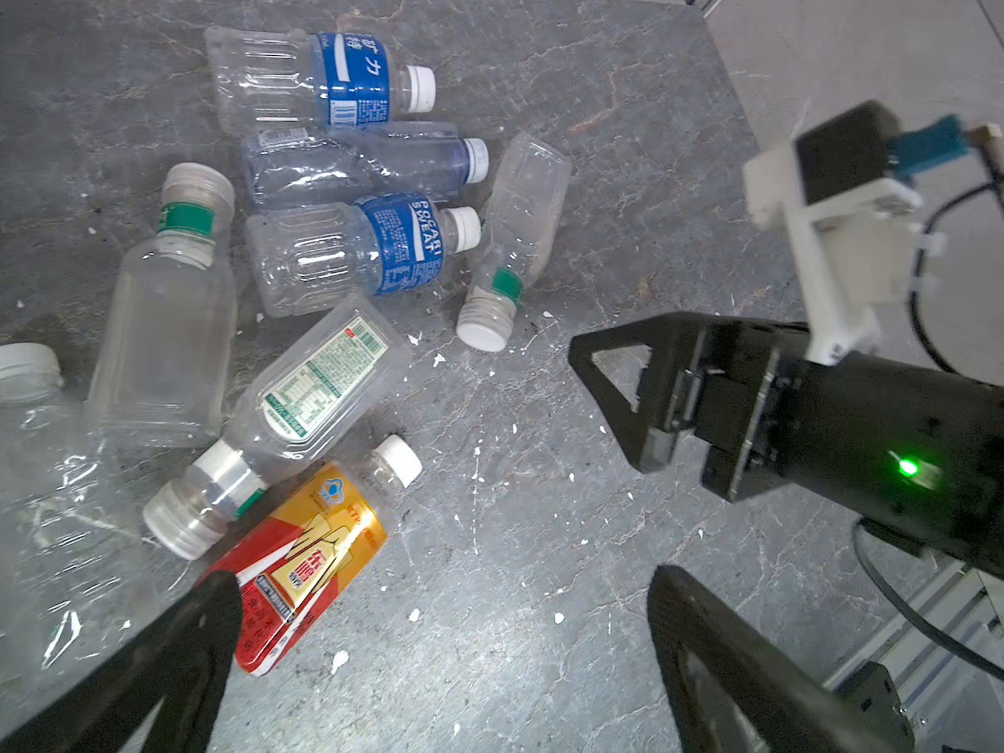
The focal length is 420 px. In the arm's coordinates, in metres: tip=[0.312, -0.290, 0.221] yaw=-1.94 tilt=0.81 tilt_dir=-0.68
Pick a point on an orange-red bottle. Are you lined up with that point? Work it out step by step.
Orange-red bottle: pixel (311, 554)
Spot straight below the gripper: (357, 538)
Gap right in the picture ≈ -0.024 m
Gap up in the picture ≈ -0.006 m
Picture right, in the arm's axes = (cos(yaw), sin(yaw)) = (cos(-1.94), sin(-1.94)) = (-0.361, -0.933)
Picture up, in the arm's axes = (-sin(yaw), cos(yaw)) = (0.933, -0.361)
Move = gap right · picture right + gap up · picture up = -0.024 · (-0.361, -0.933) + (-0.006) · (0.933, -0.361) = (0.003, 0.025) m
Target = tip + move = (0.312, -0.290) + (0.003, 0.025) = (0.315, -0.265) m
Length of the move = √(0.003² + 0.025²) = 0.025 m
Lined up (within 0.02 m)? 0.025 ≥ 0.02, so no
